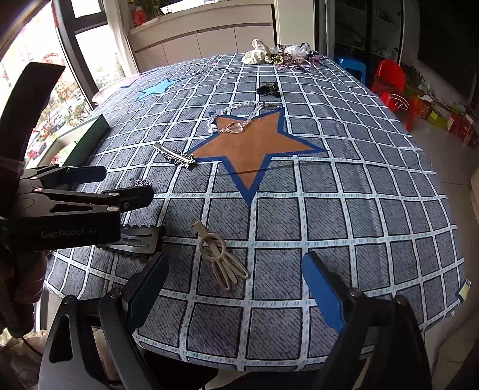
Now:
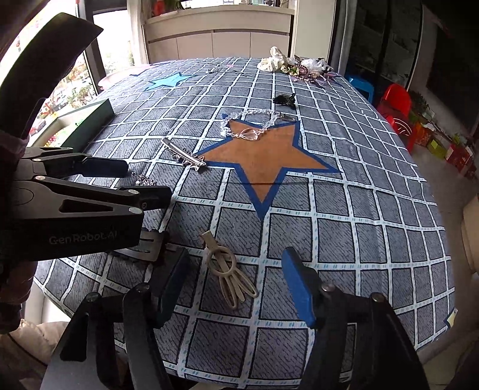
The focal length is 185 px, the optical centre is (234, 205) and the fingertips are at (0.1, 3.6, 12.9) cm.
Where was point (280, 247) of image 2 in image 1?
[268, 229]
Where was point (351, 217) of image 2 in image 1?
[340, 193]
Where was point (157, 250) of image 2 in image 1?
[154, 244]
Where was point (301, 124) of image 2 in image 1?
[286, 110]
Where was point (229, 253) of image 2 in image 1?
[219, 239]
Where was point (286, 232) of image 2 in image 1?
[273, 215]
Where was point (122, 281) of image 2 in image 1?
[128, 276]
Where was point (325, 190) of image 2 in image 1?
[311, 170]
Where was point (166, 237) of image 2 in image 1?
[161, 231]
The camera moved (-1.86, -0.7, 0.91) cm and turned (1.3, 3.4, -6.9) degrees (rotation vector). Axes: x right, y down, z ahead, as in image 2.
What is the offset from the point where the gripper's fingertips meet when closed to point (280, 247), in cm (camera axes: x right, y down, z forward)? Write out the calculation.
Same point in image 1: (268, 229)
Lens distortion: too large to triangulate
Depth: about 12.8 cm
Right of the camera: about 3.3 cm
Down from the camera: about 3.1 cm
From the fingertips = (right, down, depth) - fingertips = (3.3, 3.1, 12.8) - (0.1, 3.6, 12.9) = (3.2, -0.5, -0.1) cm
Between the fingers? maybe
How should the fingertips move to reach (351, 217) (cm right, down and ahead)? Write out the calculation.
Same point in image 1: (340, 193)
Lens distortion: too large to triangulate
Depth: about 14.1 cm
Right of the camera: about 10.4 cm
Down from the camera: about 1.1 cm
From the fingertips = (right, down, depth) - fingertips = (10.4, 1.1, 14.1) - (0.1, 3.6, 12.9) = (10.3, -2.5, 1.2) cm
Between the fingers? no
